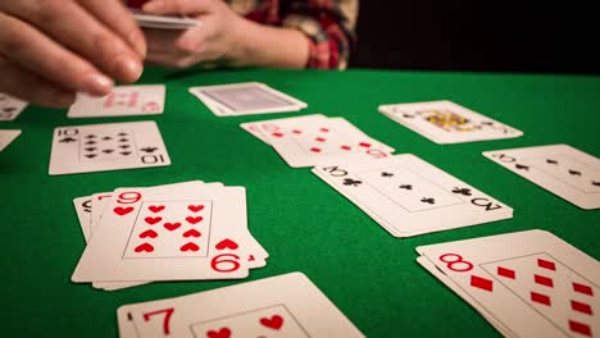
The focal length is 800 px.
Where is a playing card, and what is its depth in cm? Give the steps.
Pixel: (410, 195)
Endpoints: (313, 172), (510, 215)
Span in pixels = √((510 - 313)² + (215 - 172)²) = 202 px
Real span ≈ 9.7 cm
Distance from the camera = focal length × real span / span in pixels = 800 × 9.7 / 202 = 38.4 cm
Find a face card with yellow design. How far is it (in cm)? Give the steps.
Pixel: (448, 122)
Endpoints: (380, 110), (521, 135)
Span in pixels = √((521 - 380)² + (135 - 110)²) = 143 px
Real span ≈ 8.7 cm
Distance from the camera = focal length × real span / span in pixels = 800 × 8.7 / 143 = 48.7 cm
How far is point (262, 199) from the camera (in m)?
0.383
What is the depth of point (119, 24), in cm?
34.9
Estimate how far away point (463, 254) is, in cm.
34.1
